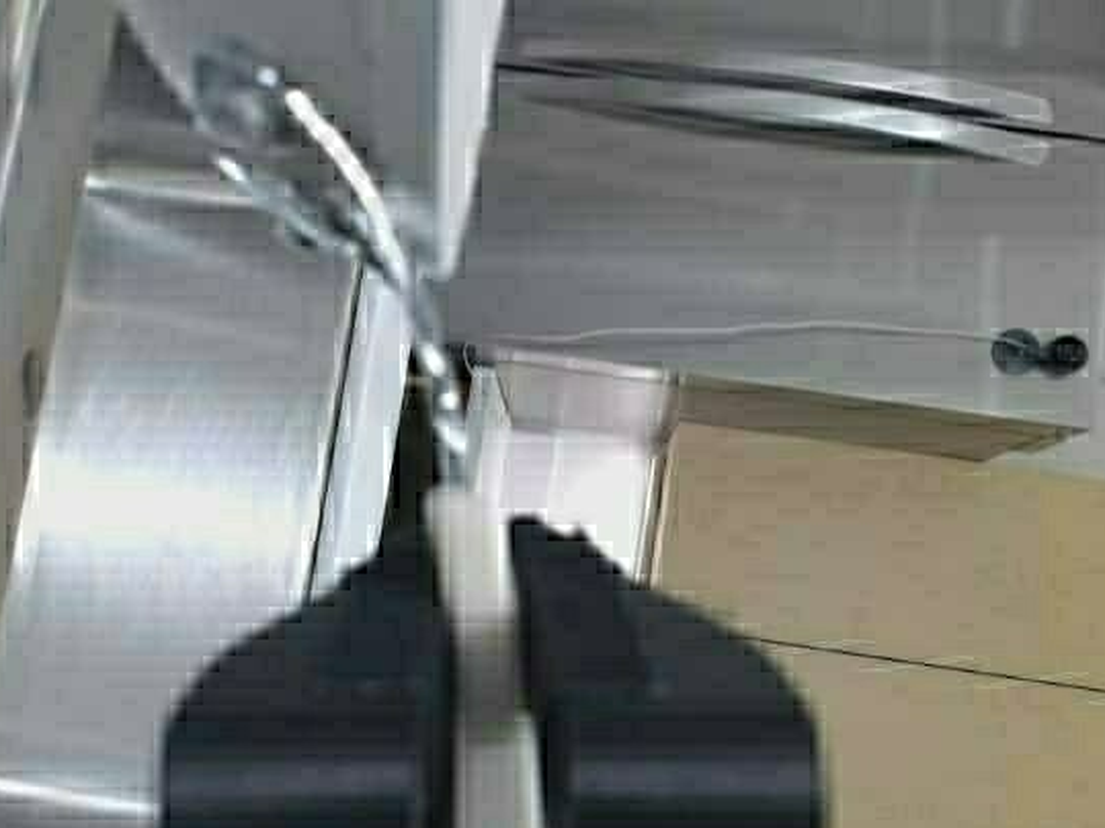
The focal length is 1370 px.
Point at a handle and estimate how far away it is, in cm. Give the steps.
Location: (671, 103)
Endpoints: (521, 88), (1047, 142)
Size in pixels = √((1047 - 521)² + (142 - 88)²) = 529 px
Actual size ≈ 73.1 cm
Distance = focal length × actual size / size in pixels = 1370 × 73.1 / 529 = 189.3 cm
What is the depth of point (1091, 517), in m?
2.213
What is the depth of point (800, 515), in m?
2.232
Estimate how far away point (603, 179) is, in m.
1.909
